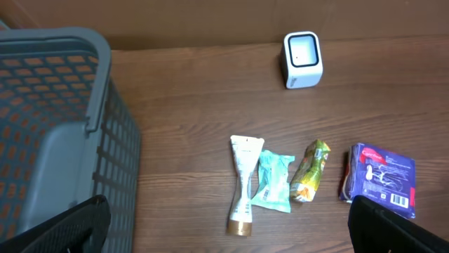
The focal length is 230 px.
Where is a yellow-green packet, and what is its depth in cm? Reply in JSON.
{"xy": [304, 183], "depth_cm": 46.2}
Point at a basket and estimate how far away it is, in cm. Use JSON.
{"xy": [71, 135], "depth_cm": 55.0}
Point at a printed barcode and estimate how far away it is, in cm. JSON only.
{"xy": [400, 200], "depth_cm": 44.6}
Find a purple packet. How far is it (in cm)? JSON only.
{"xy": [379, 178], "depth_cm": 46.0}
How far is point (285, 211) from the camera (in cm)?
48.1
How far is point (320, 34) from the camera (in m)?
0.67
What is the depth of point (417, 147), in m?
0.55
